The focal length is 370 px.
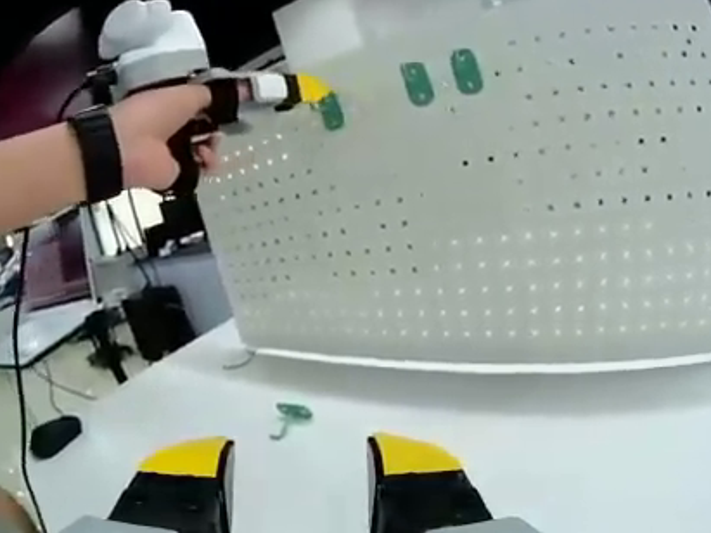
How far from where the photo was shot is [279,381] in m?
0.474

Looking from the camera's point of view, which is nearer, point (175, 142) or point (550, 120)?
point (175, 142)

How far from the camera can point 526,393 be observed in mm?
333

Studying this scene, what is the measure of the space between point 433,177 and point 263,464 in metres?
0.328

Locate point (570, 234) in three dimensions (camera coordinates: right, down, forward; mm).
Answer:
(206, -30, 305)

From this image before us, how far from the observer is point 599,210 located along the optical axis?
0.283 m

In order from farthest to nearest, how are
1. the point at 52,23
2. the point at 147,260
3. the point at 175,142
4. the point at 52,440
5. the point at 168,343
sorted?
the point at 147,260, the point at 168,343, the point at 52,23, the point at 52,440, the point at 175,142

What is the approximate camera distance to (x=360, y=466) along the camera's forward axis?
0.294 meters

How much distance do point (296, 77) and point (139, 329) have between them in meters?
2.772

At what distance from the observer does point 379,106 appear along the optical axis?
0.349 metres

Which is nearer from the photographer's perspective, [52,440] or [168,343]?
[52,440]

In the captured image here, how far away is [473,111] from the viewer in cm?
31.0

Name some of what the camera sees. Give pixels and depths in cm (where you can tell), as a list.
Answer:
- white table [640,481]
- loose green hook [291,412]: 38.2 cm
- plate [519,222]: 32.6 cm

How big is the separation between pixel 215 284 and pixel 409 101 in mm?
2152

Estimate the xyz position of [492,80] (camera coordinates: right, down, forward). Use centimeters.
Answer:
(13.2, -16.8, 29.0)

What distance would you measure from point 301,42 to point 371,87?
272.7 cm

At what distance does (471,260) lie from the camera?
0.362 m

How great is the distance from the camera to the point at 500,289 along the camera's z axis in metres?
0.357
